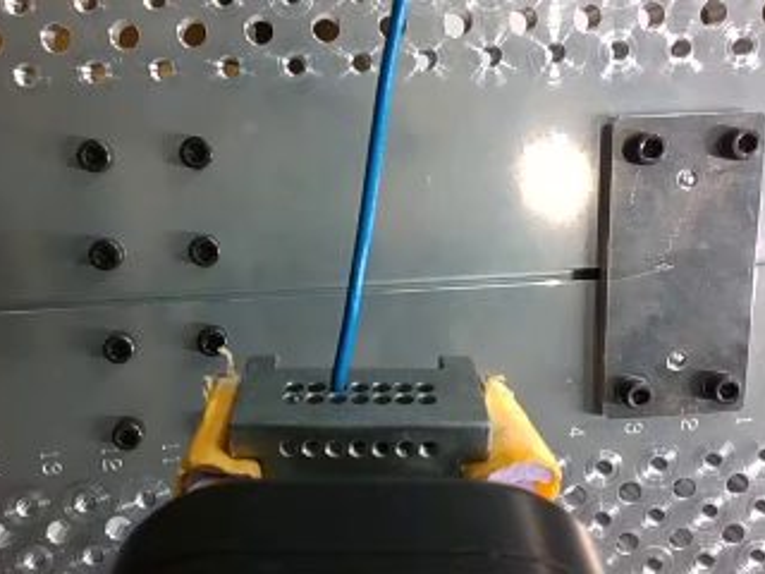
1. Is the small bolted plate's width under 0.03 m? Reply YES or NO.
NO.
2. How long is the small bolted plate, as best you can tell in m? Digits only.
0.099
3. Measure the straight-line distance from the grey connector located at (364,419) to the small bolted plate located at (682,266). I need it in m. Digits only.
0.166
